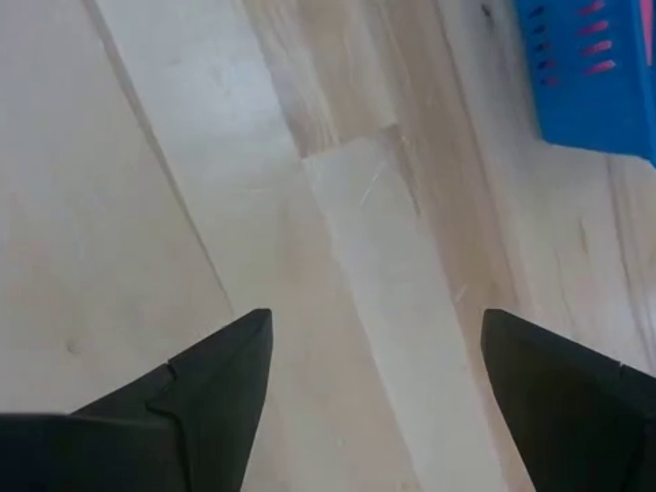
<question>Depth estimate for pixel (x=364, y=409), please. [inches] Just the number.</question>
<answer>7.2</answer>
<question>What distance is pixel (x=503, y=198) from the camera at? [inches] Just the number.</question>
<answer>7.9</answer>
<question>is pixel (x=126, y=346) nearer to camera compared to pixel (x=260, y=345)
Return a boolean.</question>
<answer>false</answer>
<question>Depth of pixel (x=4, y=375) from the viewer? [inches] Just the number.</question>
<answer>5.3</answer>
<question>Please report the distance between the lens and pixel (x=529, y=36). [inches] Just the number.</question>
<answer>7.5</answer>
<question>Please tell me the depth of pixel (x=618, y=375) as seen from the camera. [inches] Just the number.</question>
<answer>2.7</answer>
